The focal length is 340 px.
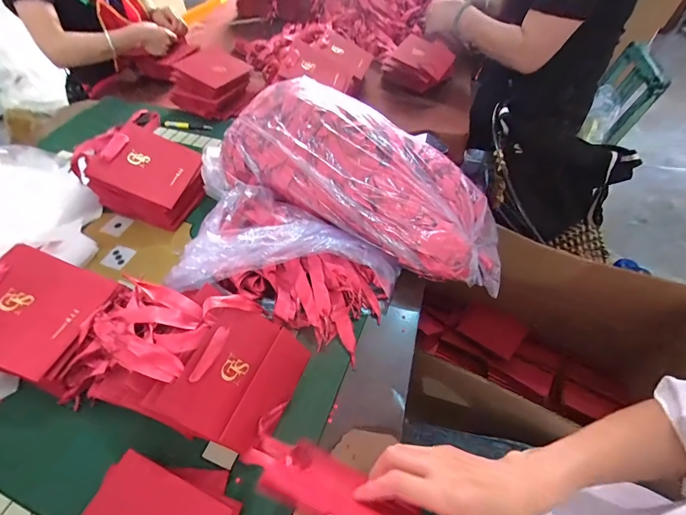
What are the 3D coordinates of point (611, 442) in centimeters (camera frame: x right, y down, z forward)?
(25.2, 17.4, 31.9)

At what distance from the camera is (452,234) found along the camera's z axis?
48.6cm

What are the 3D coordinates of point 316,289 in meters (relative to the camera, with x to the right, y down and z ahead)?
(-0.038, 0.045, 0.480)

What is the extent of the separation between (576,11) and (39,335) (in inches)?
45.75

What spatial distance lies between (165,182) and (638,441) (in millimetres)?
715

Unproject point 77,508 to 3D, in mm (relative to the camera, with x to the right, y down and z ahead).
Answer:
(-291, 275, 371)

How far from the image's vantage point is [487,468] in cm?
31.4

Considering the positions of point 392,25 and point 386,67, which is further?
point 392,25

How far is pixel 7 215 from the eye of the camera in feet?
1.838

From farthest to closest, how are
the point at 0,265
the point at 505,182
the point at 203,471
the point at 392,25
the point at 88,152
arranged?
1. the point at 392,25
2. the point at 505,182
3. the point at 88,152
4. the point at 0,265
5. the point at 203,471

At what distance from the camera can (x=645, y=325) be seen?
2.223ft

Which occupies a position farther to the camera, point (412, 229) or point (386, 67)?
point (386, 67)

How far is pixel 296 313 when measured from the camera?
46.8 cm

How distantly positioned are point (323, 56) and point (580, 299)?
2.648ft

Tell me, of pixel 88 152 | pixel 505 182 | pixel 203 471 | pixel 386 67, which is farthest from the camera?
pixel 386 67

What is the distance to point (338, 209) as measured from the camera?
1.699ft

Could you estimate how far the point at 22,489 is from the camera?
1.257 ft

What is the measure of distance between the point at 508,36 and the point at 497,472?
888 mm

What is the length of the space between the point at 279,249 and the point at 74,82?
3.576ft

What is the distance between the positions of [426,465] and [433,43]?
95.8cm

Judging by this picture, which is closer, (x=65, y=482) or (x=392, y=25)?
(x=65, y=482)

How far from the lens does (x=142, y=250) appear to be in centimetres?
58.6

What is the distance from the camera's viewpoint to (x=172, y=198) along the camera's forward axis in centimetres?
57.7
